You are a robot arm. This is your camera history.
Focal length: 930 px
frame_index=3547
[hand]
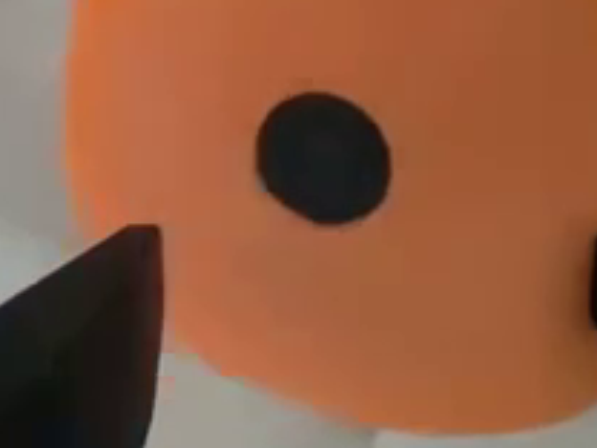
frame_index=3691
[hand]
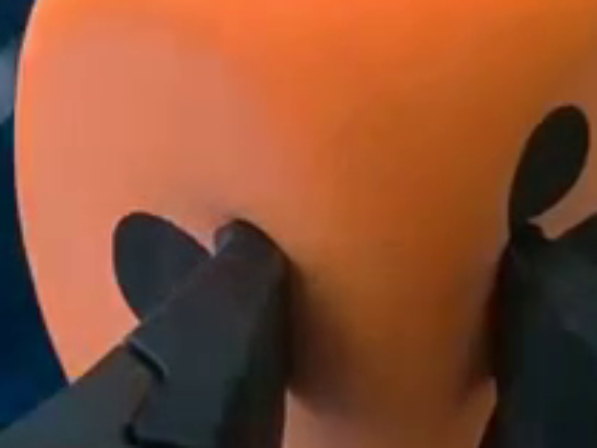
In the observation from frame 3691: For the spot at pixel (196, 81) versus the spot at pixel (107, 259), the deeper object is the spot at pixel (107, 259).
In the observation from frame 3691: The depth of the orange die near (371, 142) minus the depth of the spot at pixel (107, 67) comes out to -2.3 cm.
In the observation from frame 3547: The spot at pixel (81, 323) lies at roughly 7.9 cm from the camera.
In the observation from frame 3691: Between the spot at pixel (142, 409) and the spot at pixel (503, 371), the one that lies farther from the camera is the spot at pixel (503, 371).
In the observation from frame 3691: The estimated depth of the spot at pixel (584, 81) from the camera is 10.5 cm.
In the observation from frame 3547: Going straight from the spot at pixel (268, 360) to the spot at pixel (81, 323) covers 5.2 cm.
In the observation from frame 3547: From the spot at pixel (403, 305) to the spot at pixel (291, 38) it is 3.6 cm.
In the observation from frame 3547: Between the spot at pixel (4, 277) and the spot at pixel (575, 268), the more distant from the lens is the spot at pixel (4, 277).
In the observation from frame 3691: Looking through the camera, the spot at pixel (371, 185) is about 9.5 cm away.
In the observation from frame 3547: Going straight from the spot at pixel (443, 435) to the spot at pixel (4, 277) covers 16.1 cm.
